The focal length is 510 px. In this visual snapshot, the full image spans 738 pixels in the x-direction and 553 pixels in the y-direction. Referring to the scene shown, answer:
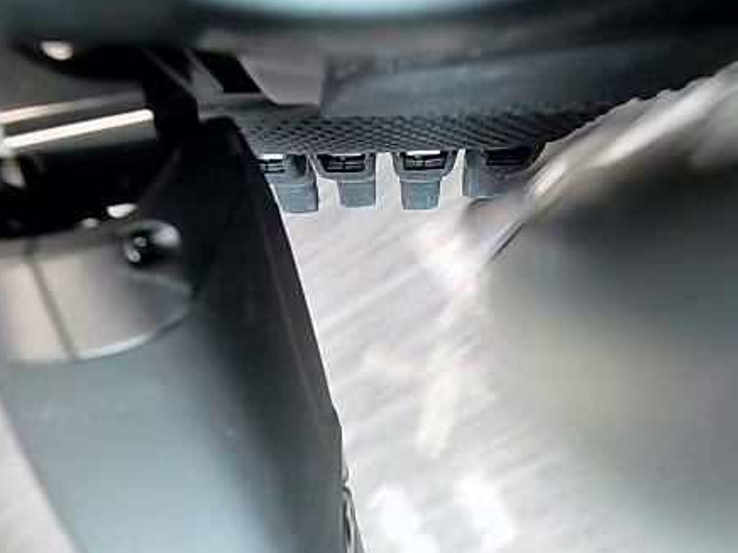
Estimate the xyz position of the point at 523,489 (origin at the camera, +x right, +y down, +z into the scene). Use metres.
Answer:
(0.197, 0.272, 0.637)

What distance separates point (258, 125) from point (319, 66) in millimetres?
27

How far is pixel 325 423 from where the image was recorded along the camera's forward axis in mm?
77

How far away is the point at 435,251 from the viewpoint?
0.608 meters

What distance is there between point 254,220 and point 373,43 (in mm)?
24

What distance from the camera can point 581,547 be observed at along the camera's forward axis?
0.635 meters

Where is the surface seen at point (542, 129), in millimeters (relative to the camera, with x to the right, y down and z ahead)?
(29, -25, 87)

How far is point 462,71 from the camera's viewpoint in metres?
0.062

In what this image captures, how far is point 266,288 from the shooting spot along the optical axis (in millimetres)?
62

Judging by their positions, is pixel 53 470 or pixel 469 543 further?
pixel 469 543

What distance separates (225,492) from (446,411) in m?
0.611

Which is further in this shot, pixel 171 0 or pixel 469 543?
pixel 469 543

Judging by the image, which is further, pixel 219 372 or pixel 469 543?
pixel 469 543

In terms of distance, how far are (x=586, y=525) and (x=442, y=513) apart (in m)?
0.181

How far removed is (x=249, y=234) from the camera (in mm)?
62

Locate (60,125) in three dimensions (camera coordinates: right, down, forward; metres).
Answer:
(-0.031, -0.015, 0.053)

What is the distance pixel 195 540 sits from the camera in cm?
6.0

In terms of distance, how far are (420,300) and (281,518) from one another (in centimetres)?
56.2

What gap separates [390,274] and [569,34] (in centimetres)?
57.0

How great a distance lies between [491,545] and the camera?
0.660 meters

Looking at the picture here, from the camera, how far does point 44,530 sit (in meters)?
0.813
